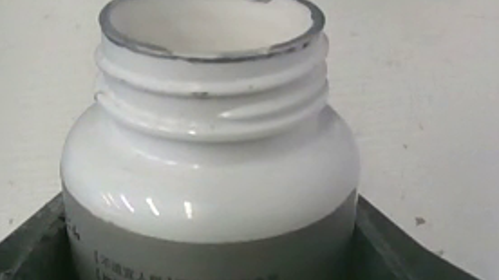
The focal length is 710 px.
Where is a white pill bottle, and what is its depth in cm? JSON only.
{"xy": [210, 161], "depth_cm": 10.2}
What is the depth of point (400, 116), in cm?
32.3
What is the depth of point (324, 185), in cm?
10.7
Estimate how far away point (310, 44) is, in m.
0.10
